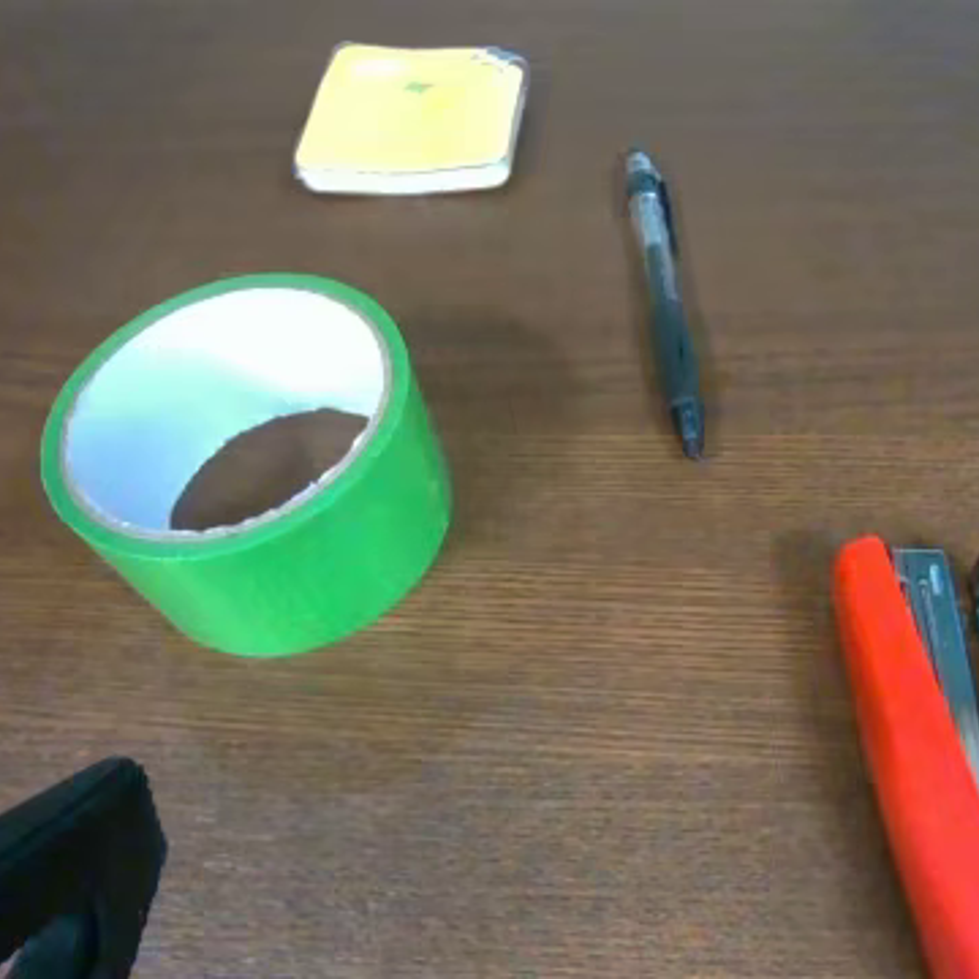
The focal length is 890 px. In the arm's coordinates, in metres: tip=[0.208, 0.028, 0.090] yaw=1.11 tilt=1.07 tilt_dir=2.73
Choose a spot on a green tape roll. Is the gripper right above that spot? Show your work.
Green tape roll: pixel (265, 349)
Going straight down, the gripper lands at: (634, 951)
Offset right in the image ≈ -0.100 m
Offset up in the image ≈ 0.147 m
Image right, in the arm's axes = (cos(yaw), sin(yaw)) = (cos(1.11), sin(1.11)) = (0.445, 0.896)
Image up, in the arm's axes = (-sin(yaw), cos(yaw)) = (-0.896, 0.445)
Move = offset right · image right + offset up · image up = -0.100 · (0.445, 0.896) + 0.147 · (-0.896, 0.445) = (-0.176, -0.024) m
New position = tip + move = (0.208, 0.028) + (-0.176, -0.024) = (0.032, 0.004) m
Distance to move = √((-0.176)² + (-0.024)²) = 0.178 m
Lined up (within 0.02 m)? 0.178 ≥ 0.02, so no
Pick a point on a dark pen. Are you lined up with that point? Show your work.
Dark pen: pixel (645, 191)
Going straight down, the gripper lands at: (634, 951)
Offset right in the image ≈ 0.008 m
Offset up in the image ≈ 0.241 m
Image right, in the arm's axes = (cos(yaw), sin(yaw)) = (cos(1.11), sin(1.11)) = (0.445, 0.896)
Image up, in the arm's axes = (-sin(yaw), cos(yaw)) = (-0.896, 0.445)
Move = offset right · image right + offset up · image up = 0.008 · (0.445, 0.896) + 0.241 · (-0.896, 0.445) = (-0.212, 0.114) m
New position = tip + move = (0.208, 0.028) + (-0.212, 0.114) = (-0.004, 0.142) m
Distance to move = √((-0.212)² + 0.114²) = 0.241 m
Lined up (within 0.02 m)? 0.241 ≥ 0.02, so no
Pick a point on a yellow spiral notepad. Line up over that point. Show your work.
Yellow spiral notepad: pixel (417, 110)
Going straight down, the gripper lands at: (634, 951)
Offset right in the image ≈ -0.081 m
Offset up in the image ≈ 0.297 m
Image right, in the arm's axes = (cos(yaw), sin(yaw)) = (cos(1.11), sin(1.11)) = (0.445, 0.896)
Image up, in the arm's axes = (-sin(yaw), cos(yaw)) = (-0.896, 0.445)
Move = offset right · image right + offset up · image up = -0.081 · (0.445, 0.896) + 0.297 · (-0.896, 0.445) = (-0.302, 0.060) m
New position = tip + move = (0.208, 0.028) + (-0.302, 0.060) = (-0.094, 0.088) m
Distance to move = √((-0.302)² + 0.060²) = 0.308 m
Lined up before moving (within 0.02 m)? 0.308 ≥ 0.02, so no
